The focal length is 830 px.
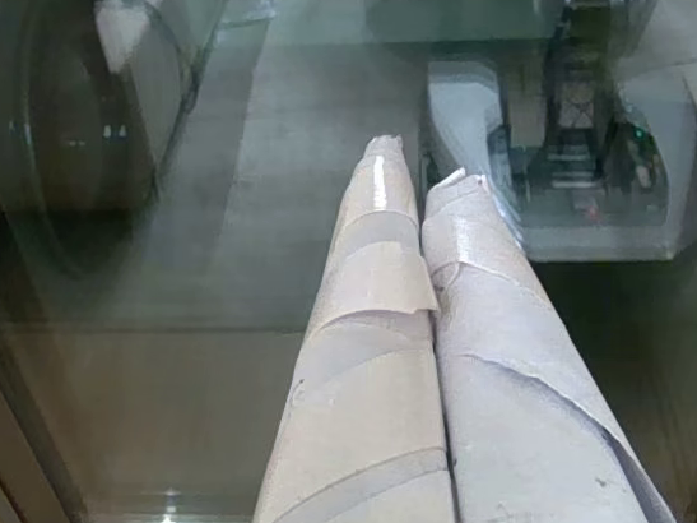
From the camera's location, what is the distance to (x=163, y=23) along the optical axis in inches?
27.48

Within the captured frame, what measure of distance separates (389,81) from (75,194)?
0.334 metres

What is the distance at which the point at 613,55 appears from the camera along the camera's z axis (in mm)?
694

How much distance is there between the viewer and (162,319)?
948 millimetres

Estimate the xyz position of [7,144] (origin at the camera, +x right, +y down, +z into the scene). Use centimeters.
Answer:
(-32.4, -10.9, 78.6)

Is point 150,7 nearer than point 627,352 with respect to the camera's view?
Yes

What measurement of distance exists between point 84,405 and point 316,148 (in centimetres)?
51.2

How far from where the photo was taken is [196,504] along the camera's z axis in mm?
1235

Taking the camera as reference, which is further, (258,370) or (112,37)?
(258,370)

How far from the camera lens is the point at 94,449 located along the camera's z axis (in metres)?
1.136

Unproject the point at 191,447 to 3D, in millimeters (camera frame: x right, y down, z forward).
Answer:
(-213, 254, 1125)

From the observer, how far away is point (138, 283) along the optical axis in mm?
910

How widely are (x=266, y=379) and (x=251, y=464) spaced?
0.610 ft

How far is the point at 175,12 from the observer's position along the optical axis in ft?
2.266

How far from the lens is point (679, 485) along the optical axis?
112.3cm

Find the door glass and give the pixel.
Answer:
(167, 245)

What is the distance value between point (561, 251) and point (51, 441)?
721 millimetres
